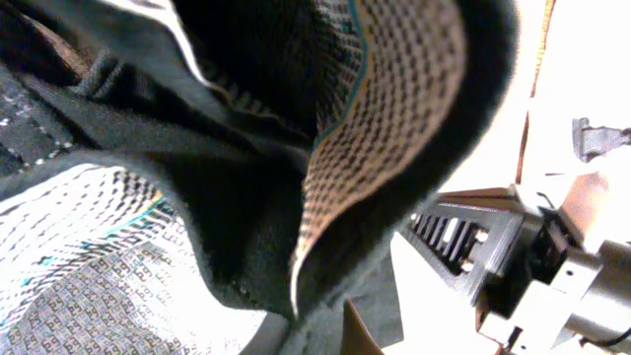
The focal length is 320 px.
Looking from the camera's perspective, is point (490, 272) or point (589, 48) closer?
point (490, 272)

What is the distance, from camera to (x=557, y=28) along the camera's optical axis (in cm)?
25.0

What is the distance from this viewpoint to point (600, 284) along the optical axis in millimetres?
150

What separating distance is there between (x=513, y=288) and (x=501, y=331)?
22 millimetres

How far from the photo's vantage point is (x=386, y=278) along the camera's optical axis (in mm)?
278

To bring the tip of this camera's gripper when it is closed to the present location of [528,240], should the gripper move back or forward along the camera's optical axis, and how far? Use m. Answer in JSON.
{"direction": "forward", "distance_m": 0.067}

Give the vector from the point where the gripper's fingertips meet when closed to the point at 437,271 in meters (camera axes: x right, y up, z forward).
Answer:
(0.074, -0.022, 0.096)

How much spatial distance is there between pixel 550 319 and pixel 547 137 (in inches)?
7.92

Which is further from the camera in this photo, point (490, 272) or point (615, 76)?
point (615, 76)

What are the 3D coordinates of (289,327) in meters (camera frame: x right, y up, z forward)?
(-0.005, -0.030, 0.064)

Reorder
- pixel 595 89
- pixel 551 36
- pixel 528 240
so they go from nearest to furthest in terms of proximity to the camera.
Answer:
pixel 528 240 → pixel 551 36 → pixel 595 89

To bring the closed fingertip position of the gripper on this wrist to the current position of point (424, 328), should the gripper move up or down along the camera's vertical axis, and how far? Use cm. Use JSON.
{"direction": "down", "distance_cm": 11.6}

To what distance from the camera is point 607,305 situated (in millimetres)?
149

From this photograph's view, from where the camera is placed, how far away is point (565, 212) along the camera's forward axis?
6.47 inches

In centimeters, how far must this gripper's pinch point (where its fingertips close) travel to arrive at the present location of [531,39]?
27.7

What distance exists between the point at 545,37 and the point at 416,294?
244 mm

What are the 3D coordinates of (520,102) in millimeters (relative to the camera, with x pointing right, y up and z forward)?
(174, 65, 270)

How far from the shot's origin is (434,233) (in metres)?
0.197

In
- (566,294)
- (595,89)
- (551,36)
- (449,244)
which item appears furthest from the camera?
(595,89)

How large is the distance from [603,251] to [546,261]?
3.3cm

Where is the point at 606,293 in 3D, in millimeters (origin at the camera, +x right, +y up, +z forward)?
(137, -54, 149)

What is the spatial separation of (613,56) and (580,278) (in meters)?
0.250

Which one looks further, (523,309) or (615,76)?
(615,76)

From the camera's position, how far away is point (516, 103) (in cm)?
26.9

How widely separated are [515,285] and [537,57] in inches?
7.97

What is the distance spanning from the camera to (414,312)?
0.996 feet

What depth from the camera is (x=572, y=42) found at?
257 millimetres
